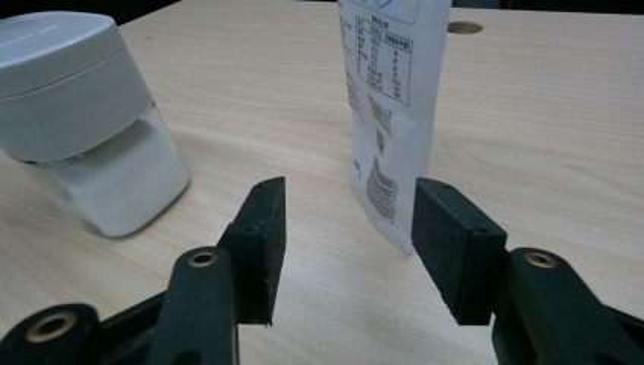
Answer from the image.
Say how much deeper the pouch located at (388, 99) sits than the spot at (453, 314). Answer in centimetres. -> 6.2 cm
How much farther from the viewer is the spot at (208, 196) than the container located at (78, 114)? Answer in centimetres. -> 7.4 cm
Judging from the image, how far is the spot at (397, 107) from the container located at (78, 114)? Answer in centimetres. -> 15.2 cm
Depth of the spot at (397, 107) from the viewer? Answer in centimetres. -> 13.7 cm
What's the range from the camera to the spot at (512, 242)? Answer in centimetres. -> 18.6 cm
